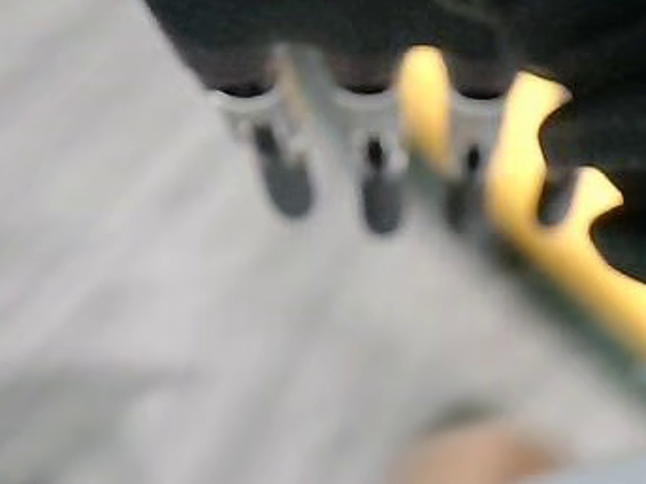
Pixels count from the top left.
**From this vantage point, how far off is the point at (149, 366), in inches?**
It's roughly 21.8 in from the lens.

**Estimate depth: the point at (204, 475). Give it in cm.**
Depth: 53.5 cm.

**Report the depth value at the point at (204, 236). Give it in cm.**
Roughly 62.8 cm from the viewpoint.

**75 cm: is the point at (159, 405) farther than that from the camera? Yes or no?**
No

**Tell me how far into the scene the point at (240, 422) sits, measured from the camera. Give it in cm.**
The point at (240, 422) sits about 56.8 cm away.

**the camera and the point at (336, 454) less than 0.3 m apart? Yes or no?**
No

